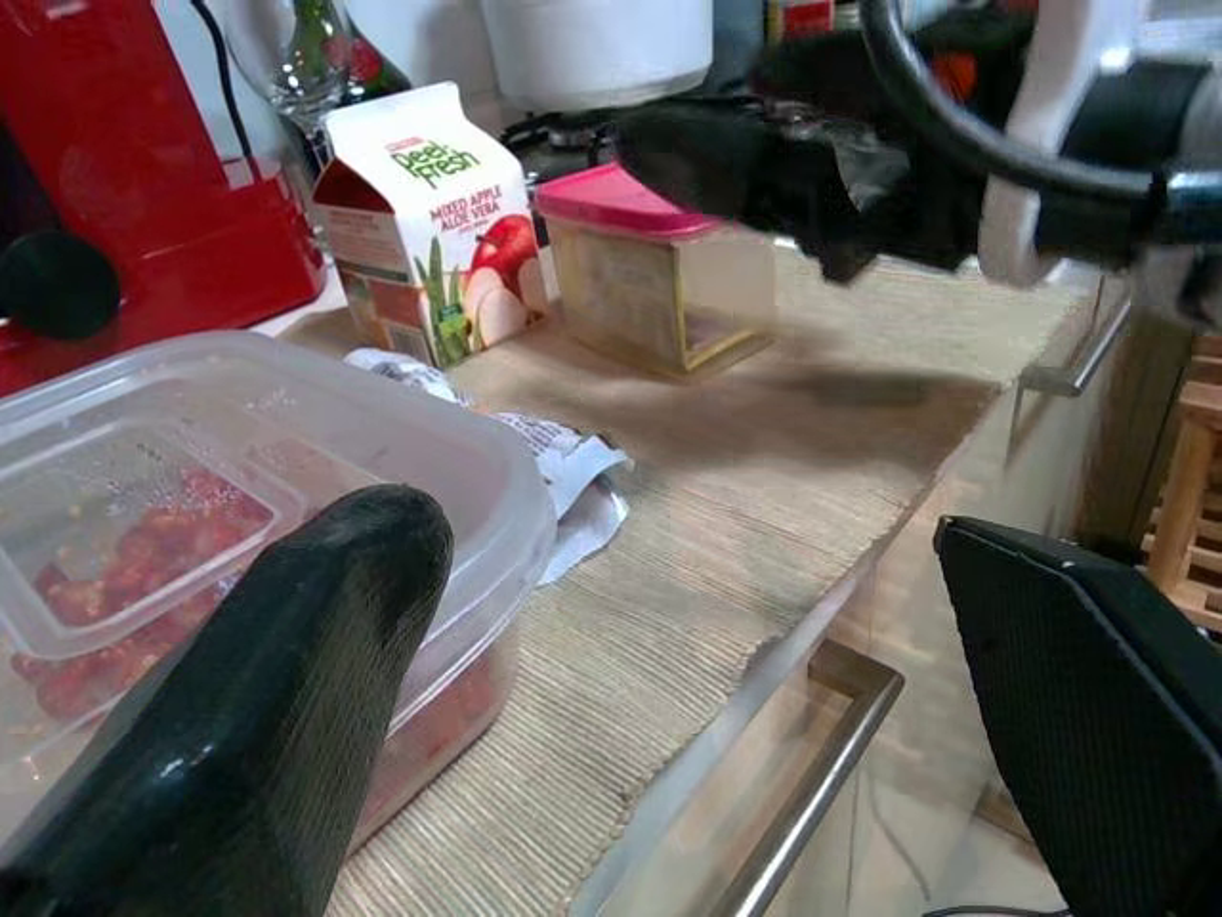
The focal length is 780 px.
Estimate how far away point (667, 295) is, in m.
0.27
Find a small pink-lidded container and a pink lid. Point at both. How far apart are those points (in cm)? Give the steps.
Small pink-lidded container: pixel (669, 287), depth ≈ 27.1 cm
Pink lid: pixel (604, 199), depth ≈ 28.2 cm
Difference in the image plane ≈ 4.1 cm
Depth difference = 28.2 - 27.1 = 1.1 cm
Total distance = √(difference in the image plane² + depth difference²) = √(4.1² + 1.1²) = 4.2 cm
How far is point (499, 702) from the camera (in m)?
0.17
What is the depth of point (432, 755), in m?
0.16
